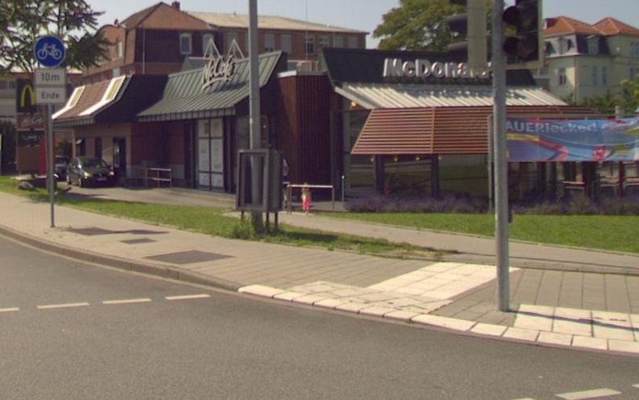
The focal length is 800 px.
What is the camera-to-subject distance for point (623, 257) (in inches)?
418

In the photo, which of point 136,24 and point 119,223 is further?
point 136,24

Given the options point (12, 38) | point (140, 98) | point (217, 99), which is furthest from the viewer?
point (140, 98)

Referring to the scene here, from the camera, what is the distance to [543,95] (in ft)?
107

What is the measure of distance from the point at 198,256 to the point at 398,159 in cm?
2030

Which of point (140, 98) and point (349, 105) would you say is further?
point (140, 98)

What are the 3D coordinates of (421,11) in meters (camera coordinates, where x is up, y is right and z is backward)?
(15.38, 8.31, -69.40)

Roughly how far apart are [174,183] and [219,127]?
21.0ft

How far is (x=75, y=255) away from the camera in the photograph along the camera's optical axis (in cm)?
1112

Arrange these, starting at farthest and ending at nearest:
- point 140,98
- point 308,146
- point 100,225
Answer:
point 140,98 → point 308,146 → point 100,225

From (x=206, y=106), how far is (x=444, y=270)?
2240 centimetres

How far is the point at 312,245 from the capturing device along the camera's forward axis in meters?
11.3

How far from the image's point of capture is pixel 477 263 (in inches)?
395

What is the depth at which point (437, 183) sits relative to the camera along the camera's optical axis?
87.7ft

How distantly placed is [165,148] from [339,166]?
1301cm

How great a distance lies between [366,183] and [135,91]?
13.8m

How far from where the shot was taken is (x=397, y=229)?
46.8 ft

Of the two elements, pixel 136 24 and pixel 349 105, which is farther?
pixel 136 24

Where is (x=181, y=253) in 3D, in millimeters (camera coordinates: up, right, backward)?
(-697, -1812, -10480)

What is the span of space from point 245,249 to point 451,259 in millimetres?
2593

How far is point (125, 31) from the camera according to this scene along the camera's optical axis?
73.9m

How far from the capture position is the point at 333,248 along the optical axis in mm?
11030

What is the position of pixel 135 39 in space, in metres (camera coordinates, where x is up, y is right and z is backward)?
(14.45, -16.94, -72.18)
